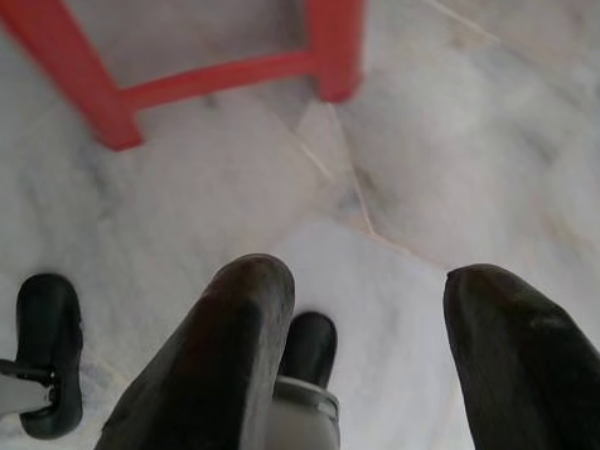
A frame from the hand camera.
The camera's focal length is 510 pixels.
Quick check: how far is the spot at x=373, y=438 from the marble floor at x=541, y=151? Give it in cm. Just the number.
43.8

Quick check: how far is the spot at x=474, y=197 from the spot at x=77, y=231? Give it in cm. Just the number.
50.7

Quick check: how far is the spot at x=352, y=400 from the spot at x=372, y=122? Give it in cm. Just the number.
35.9

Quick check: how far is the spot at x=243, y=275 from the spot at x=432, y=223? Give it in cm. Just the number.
59.9

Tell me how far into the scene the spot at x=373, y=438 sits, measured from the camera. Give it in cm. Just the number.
63.6

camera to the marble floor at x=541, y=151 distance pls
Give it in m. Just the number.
0.666

